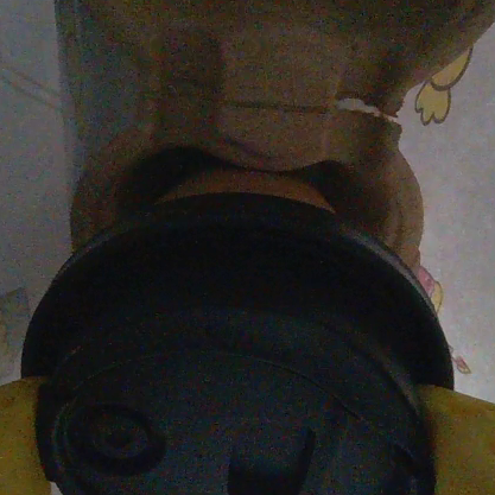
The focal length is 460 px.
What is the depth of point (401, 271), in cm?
7.7
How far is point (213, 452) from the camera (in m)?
0.076
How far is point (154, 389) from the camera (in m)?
0.070
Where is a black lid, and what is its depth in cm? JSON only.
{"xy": [234, 347], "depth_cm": 6.5}
